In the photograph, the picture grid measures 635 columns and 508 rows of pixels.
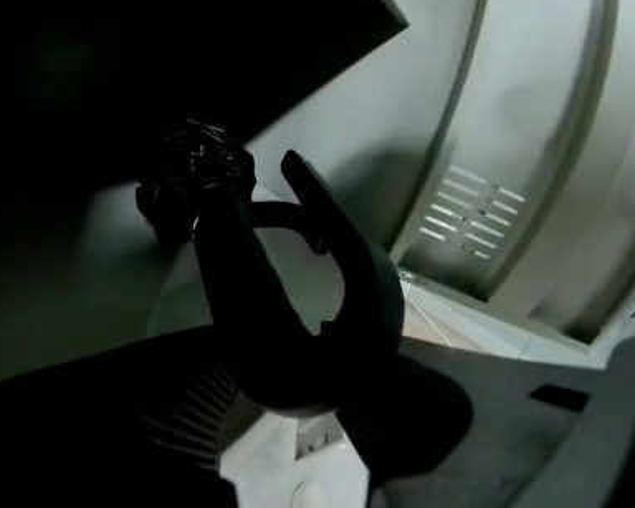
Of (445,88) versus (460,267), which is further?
(460,267)

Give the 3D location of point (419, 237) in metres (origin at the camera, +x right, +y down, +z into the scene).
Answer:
(0.089, -0.013, 0.214)

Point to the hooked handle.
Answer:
[321, 285]

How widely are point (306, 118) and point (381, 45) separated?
93 millimetres

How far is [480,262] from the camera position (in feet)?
0.68

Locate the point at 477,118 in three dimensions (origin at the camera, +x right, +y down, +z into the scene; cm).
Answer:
(12.3, -9.4, 15.5)

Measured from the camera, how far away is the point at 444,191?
19.0cm

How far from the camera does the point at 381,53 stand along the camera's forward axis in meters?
0.16

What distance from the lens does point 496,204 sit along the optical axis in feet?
0.59

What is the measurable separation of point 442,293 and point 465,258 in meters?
0.04

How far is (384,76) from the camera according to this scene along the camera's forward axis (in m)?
0.17

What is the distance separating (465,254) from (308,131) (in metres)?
0.18

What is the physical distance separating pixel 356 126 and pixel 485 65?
0.373ft

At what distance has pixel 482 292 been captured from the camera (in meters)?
0.22

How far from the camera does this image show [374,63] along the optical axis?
16.7 cm

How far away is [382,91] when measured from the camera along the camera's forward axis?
177 mm
